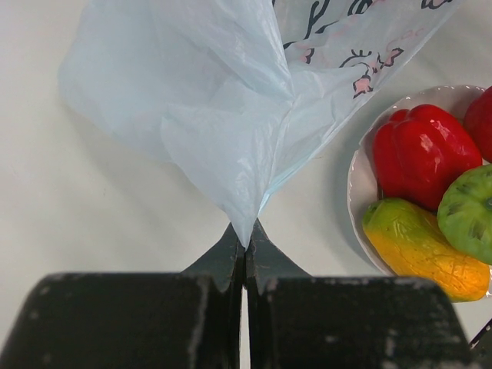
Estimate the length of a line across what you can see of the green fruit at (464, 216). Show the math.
Physical size ≈ 5.7 cm
Edge pixels: (464, 173), (464, 253)
Size in pixels = 253 - 173 = 80 px
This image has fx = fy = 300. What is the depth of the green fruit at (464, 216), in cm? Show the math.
Distance = focal length · physical size / size in pixels = 300 · 5.7 / 80 = 21.4 cm
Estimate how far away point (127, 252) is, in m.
0.33
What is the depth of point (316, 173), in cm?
32.9
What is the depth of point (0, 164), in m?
0.33
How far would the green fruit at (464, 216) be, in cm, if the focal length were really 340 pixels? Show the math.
Distance = focal length · physical size / size in pixels = 340 · 5.7 / 80 = 24.2 cm
